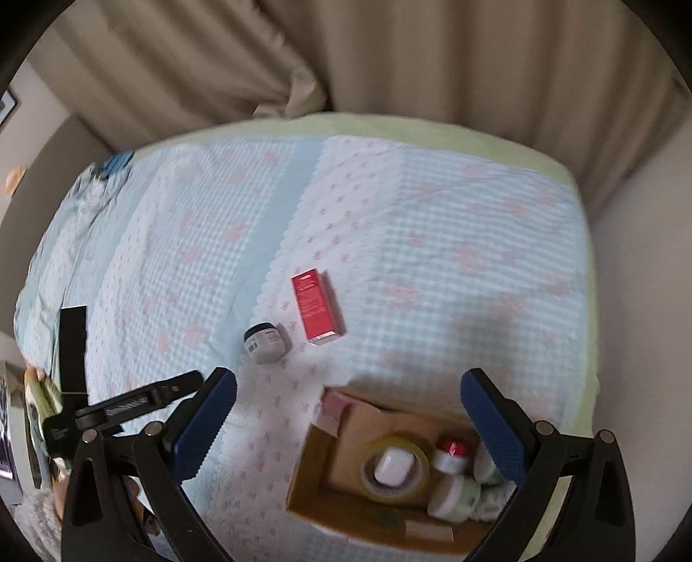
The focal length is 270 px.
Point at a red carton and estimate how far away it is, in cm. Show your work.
Position in the image: (317, 305)
Opposite edges: (302, 273), (326, 342)
Span in the image = sqrt((326 - 302)**2 + (342 - 273)**2) = 73 px
Actual span ~ 10.4 cm
Depth = focal length * actual span / span in the image = 270 * 10.4 / 73 = 38.5 cm
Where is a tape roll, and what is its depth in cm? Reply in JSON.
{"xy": [423, 481], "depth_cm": 25.7}
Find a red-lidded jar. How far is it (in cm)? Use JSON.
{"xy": [451, 452], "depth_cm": 25.5}
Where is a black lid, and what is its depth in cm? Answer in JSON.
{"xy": [258, 328], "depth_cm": 35.1}
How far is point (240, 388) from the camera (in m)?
0.375
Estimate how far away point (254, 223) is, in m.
0.464
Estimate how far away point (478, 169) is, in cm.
40.5
